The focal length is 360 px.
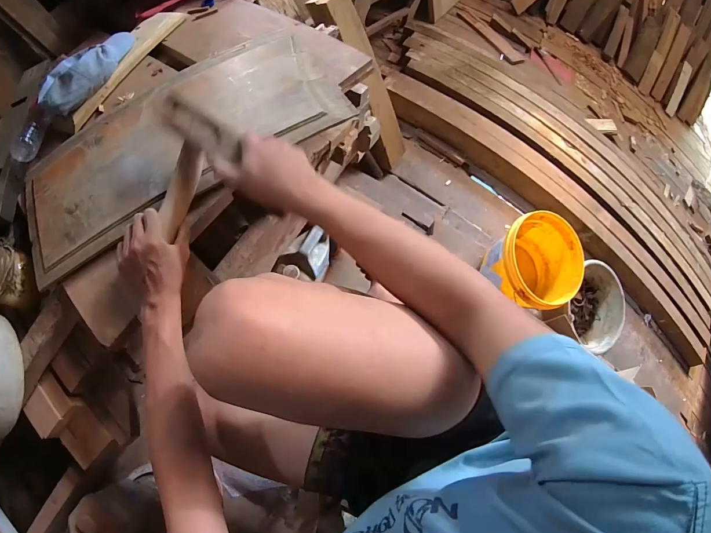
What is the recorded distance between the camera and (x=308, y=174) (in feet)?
1.231

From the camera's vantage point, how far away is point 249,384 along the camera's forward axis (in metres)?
0.238

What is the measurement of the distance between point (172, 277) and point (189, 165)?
156 millimetres

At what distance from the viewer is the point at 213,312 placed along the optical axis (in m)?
0.247

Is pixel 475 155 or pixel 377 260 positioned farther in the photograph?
pixel 475 155

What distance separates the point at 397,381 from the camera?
10.71 inches

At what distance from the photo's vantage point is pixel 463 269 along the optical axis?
0.318 m

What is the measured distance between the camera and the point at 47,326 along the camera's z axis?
0.422 m

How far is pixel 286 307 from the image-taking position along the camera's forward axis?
0.252 metres

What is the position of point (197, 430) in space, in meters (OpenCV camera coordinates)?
(-0.171, 0.188, 0.344)

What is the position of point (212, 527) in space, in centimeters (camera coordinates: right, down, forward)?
(-12.8, 26.5, 26.7)

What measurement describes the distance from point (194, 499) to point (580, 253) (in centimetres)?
105.1

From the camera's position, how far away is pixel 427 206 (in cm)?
125.9

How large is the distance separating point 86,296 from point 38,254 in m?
0.128

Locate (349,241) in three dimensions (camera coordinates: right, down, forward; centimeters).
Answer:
(-0.6, -2.5, 35.0)

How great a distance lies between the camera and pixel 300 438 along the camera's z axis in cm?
46.8

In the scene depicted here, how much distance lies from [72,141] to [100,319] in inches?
13.89

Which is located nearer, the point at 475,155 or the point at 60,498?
the point at 60,498

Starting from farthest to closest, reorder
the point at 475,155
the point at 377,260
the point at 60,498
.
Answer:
the point at 475,155 → the point at 60,498 → the point at 377,260

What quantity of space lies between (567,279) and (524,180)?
46.8 centimetres

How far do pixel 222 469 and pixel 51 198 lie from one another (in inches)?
35.62

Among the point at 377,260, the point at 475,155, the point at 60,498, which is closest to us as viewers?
the point at 377,260
